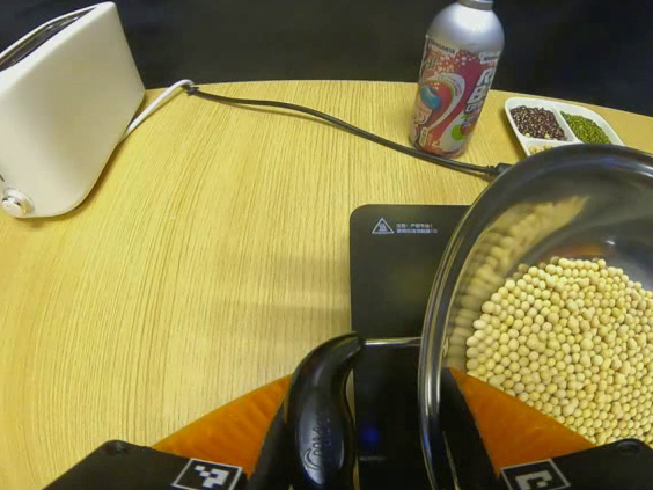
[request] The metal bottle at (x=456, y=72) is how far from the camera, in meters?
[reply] 0.225
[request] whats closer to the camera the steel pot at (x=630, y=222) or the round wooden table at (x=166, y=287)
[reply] steel pot
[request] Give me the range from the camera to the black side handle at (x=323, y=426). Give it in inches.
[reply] 4.0
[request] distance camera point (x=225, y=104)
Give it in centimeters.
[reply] 36.3
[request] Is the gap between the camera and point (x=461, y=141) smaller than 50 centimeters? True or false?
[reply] true
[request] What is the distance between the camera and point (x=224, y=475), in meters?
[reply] 0.069
